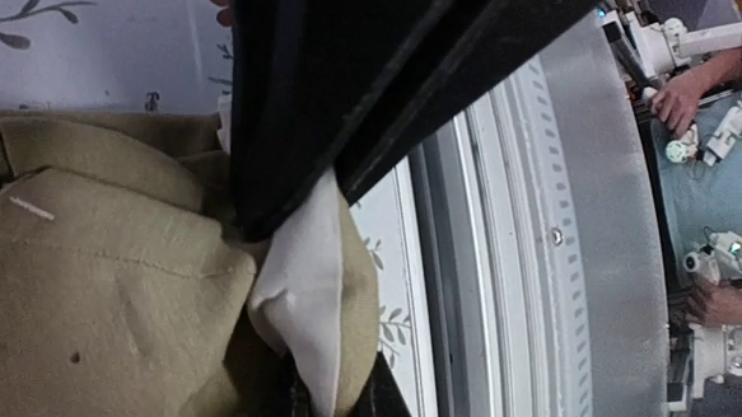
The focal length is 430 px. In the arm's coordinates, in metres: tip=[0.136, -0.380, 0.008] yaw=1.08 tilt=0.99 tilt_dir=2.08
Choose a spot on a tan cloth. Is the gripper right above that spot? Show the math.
Tan cloth: pixel (93, 270)
Where the gripper would land: (307, 362)
Gap right in the image ~ -0.056 m
Gap up in the image ~ 0.020 m
Image right, in the arm's axes = (cos(yaw), sin(yaw)) = (cos(1.08), sin(1.08)) = (0.471, 0.882)
Image up, in the arm's axes = (-sin(yaw), cos(yaw)) = (-0.882, 0.471)
Move = gap right * image right + gap up * image up = -0.056 * (0.471, 0.882) + 0.020 * (-0.882, 0.471) = (-0.044, -0.040) m
New position = tip + move = (0.136, -0.380) + (-0.044, -0.040) = (0.092, -0.420) m
Distance to move = sqrt((-0.044)**2 + (-0.040)**2) = 0.059 m
Lined up (within 0.02 m)? 0.059 >= 0.02, so no
